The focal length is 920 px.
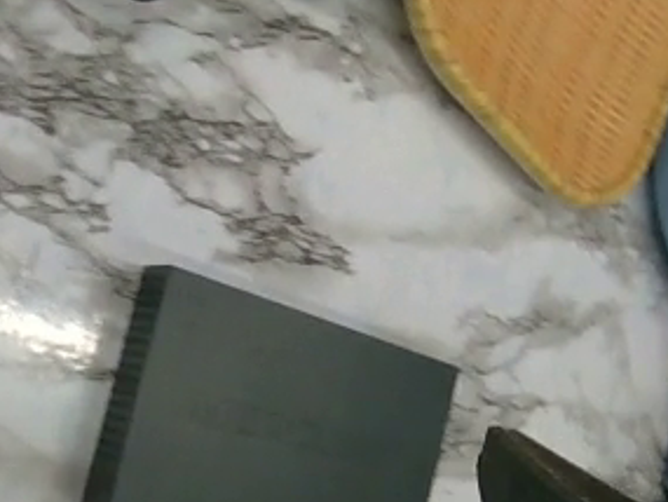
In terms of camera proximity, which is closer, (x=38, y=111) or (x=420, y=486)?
(x=38, y=111)

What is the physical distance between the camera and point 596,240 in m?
0.537

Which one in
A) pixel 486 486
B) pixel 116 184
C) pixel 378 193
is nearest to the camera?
pixel 486 486

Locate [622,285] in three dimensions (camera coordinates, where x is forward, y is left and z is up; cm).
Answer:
(55.1, -16.7, -2.1)

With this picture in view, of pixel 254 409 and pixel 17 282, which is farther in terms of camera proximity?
pixel 254 409

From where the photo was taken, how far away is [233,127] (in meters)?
0.391

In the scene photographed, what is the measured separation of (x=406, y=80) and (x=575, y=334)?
0.177 m

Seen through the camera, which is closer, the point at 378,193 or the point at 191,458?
the point at 191,458

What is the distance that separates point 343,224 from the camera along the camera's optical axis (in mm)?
425

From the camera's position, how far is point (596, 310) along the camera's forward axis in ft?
1.756

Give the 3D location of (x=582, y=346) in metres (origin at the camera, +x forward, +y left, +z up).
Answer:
(0.527, -0.139, -0.054)

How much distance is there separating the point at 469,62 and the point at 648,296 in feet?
0.668

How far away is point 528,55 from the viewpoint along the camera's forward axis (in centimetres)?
49.2

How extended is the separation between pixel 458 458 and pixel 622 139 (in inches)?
7.83

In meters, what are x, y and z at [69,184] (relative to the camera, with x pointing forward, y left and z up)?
(0.345, 0.101, 0.025)

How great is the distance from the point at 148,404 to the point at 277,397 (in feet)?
0.190

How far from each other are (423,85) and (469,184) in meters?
0.056

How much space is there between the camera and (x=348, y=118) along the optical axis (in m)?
0.429

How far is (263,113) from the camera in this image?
0.401 m

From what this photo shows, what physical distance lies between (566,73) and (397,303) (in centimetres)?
16.5

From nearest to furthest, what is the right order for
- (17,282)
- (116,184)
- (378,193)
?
1. (17,282)
2. (116,184)
3. (378,193)

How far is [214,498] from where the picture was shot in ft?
1.144

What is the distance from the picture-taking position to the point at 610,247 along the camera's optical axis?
21.47 inches
